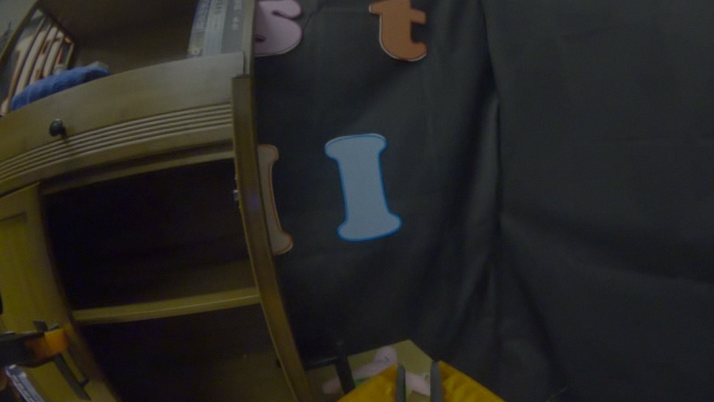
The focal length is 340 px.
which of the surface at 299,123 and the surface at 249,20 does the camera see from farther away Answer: surface at 299,123
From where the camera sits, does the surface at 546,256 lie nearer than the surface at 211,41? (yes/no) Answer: No
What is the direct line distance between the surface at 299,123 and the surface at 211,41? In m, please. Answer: 0.391
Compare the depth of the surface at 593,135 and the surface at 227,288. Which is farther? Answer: surface at 593,135
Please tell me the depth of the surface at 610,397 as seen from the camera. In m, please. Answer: 0.567
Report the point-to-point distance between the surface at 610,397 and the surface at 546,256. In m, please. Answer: 0.542
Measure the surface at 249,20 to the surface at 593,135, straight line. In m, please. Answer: 0.789
